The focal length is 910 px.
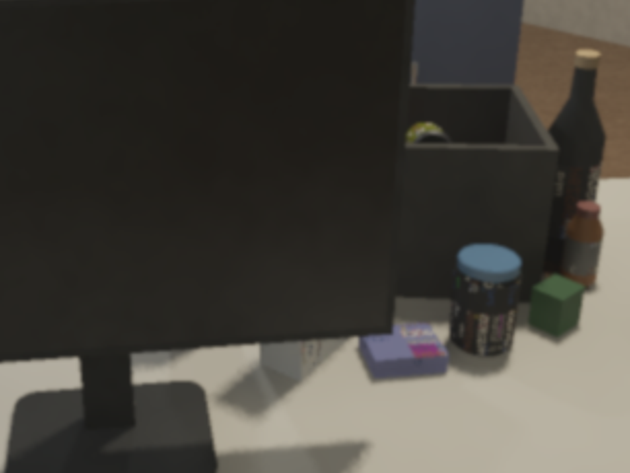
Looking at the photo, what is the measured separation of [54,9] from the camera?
2.498ft

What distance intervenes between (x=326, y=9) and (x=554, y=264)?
2.266 ft

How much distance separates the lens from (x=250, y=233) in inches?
35.51

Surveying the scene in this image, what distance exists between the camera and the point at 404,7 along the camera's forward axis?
2.724 feet

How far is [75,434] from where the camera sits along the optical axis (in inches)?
38.30

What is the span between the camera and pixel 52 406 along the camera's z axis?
1.01m

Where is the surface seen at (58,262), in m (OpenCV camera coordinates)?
(-0.250, 0.026, 0.872)

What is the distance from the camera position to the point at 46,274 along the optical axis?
2.872ft

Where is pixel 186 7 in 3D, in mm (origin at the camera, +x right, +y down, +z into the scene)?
(-112, -203, 786)

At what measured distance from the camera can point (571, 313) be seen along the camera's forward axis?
121.0 centimetres

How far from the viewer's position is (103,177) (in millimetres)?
842

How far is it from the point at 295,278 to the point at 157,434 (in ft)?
0.76
